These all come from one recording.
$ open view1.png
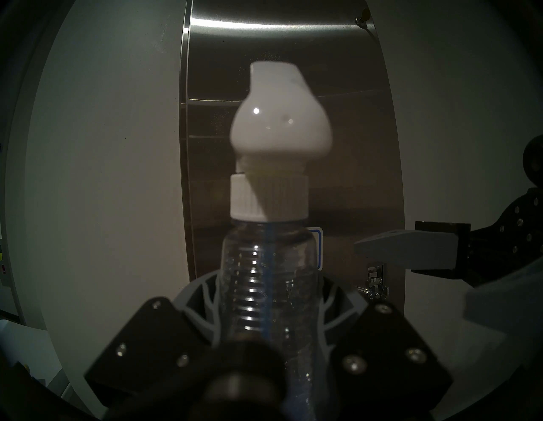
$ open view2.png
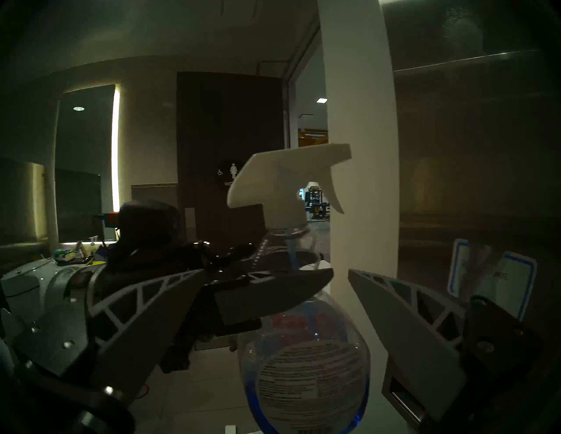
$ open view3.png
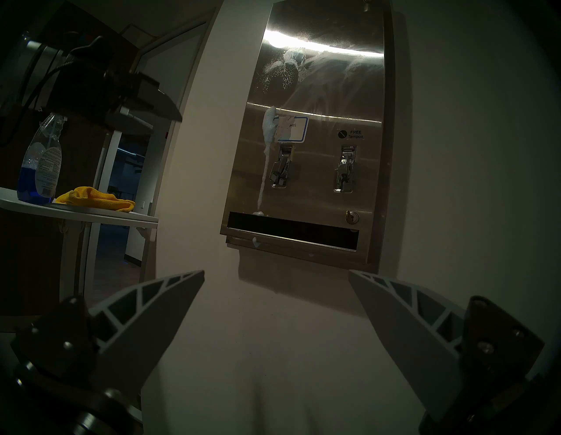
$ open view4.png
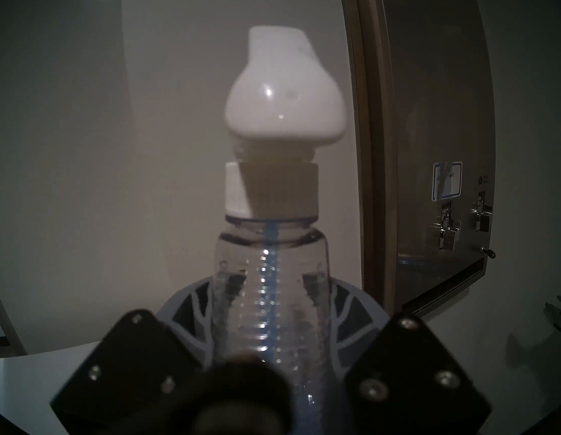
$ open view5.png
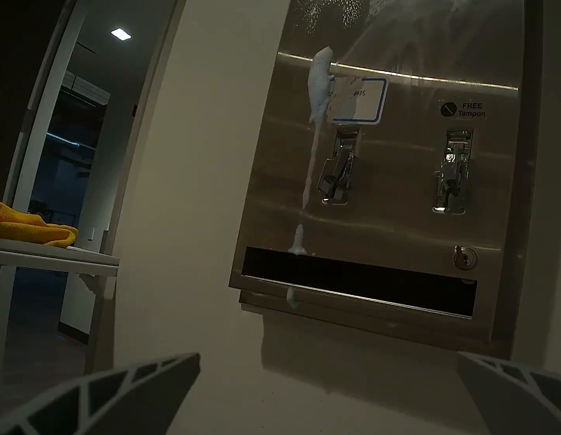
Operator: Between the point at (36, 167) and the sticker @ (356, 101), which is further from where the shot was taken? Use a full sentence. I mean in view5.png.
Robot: Of the sticker @ (356, 101) and the point at (36, 167), the more distant from the viewpoint is the point at (36, 167).
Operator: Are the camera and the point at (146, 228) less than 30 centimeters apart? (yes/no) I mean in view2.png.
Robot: Yes
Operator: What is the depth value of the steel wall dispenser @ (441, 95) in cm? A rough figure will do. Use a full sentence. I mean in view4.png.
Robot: Relative to the camera, the steel wall dispenser @ (441, 95) sits at a depth of 33 centimeters.
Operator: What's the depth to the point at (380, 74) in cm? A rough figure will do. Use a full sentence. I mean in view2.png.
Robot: Along the camera's viewing axis, the point at (380, 74) is 34 centimeters out.
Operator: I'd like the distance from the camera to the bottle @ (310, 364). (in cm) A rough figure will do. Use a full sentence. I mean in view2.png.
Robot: Along the camera's viewing axis, the bottle @ (310, 364) is 15 centimeters out.
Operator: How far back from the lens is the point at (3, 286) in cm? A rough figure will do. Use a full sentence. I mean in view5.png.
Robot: From where the picture was taken, the point at (3, 286) is about 168 centimeters away.
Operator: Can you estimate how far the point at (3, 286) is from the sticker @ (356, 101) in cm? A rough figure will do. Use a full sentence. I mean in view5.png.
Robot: As the crow flies, the sticker @ (356, 101) to the point at (3, 286) is 190 centimeters.
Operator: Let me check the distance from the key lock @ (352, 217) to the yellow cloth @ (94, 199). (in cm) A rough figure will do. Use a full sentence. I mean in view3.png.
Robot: distance from the key lock @ (352, 217) to the yellow cloth @ (94, 199) is roughly 63 centimeters
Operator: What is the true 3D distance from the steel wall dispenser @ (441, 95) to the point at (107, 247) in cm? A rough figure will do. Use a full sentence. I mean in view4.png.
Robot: Going straight from the steel wall dispenser @ (441, 95) to the point at (107, 247) covers 66 centimeters.
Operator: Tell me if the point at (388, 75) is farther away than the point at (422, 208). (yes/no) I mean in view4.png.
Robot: No
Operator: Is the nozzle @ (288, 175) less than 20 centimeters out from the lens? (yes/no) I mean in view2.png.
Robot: Yes
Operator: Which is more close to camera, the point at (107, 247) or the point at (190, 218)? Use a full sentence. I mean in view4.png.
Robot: Comparing the point at (107, 247) and the point at (190, 218), the smaller distance from the camera belongs to the point at (190, 218).
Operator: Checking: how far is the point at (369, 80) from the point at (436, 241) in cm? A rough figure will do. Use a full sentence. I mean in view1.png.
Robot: From the point at (369, 80) to the point at (436, 241) it is 27 centimeters.
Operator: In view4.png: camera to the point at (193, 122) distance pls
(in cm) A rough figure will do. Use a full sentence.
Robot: The estimated depth of the point at (193, 122) from the camera is 26 centimeters.
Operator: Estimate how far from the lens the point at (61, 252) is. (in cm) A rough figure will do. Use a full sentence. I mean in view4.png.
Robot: The distance from the camera to the point at (61, 252) is 44 centimeters.
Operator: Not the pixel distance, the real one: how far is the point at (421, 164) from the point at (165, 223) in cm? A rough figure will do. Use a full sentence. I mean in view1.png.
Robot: The 3D distance between the point at (421, 164) and the point at (165, 223) comes to 45 centimeters.
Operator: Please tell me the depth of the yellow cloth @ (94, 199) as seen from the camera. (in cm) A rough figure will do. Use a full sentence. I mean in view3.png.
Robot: The yellow cloth @ (94, 199) sits 50 centimeters from the camera.
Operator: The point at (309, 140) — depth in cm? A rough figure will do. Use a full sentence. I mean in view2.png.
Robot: The picture puts the point at (309, 140) at a depth of 410 centimeters.
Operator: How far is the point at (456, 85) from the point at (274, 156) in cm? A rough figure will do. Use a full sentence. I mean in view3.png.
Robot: A straight line from the point at (456, 85) to the point at (274, 156) would be 40 centimeters long.
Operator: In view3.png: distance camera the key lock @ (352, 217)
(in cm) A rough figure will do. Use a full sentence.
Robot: The key lock @ (352, 217) appears at a camera distance of 35 centimeters.
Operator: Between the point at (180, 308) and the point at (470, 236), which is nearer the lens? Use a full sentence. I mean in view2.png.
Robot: Of the point at (470, 236) and the point at (180, 308), the shallower in depth is the point at (180, 308).
